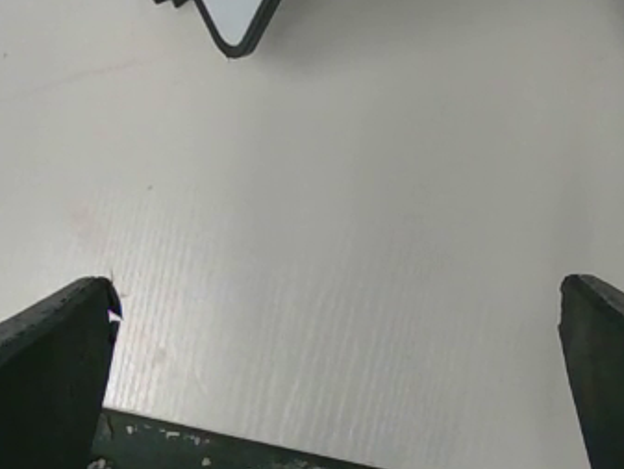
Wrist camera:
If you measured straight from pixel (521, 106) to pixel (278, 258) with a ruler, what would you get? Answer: Close to 5.3 in.
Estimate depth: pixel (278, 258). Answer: 14.9 in, roughly.
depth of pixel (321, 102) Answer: It's 15.2 in away.
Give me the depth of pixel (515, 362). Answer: Estimated at 14.1 in.
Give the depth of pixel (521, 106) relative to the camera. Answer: About 14.6 in from the camera.
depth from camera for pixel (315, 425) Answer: Looks like 14.4 in.
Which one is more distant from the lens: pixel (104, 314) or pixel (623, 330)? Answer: That's pixel (104, 314).
